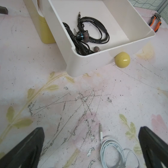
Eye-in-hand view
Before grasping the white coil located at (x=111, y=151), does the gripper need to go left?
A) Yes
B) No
B)

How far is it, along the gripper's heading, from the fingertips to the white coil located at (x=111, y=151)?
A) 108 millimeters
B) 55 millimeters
B)

